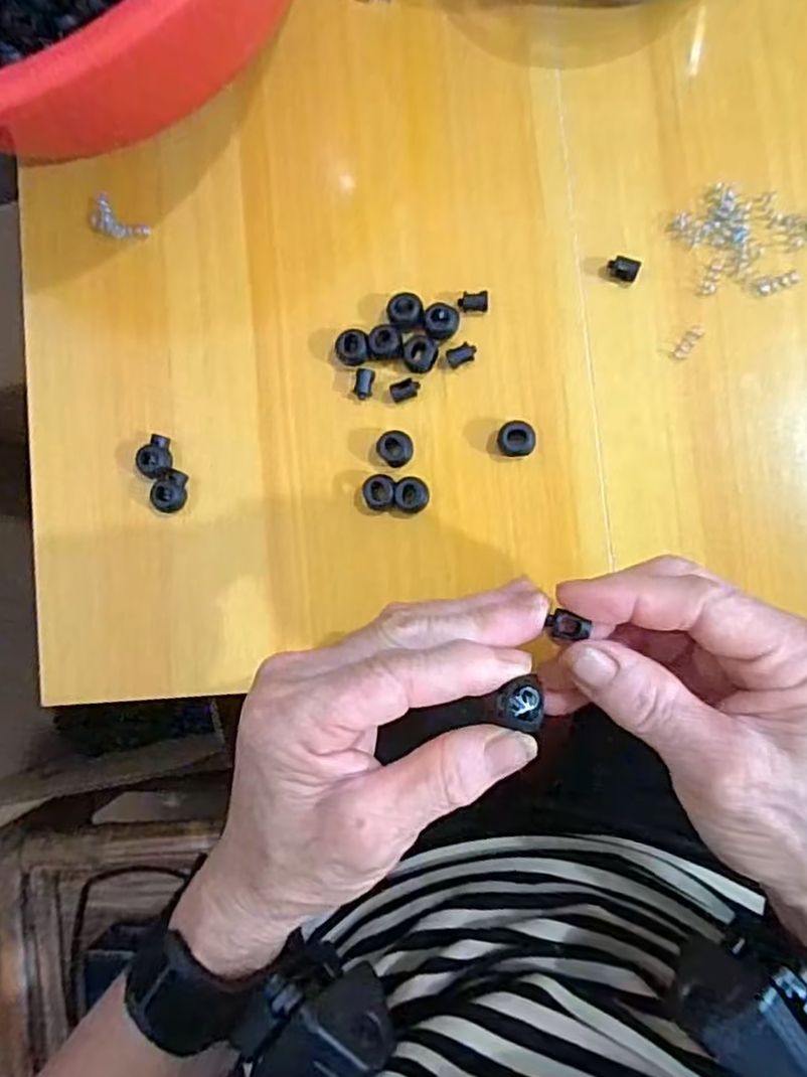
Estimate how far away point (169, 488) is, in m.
0.350
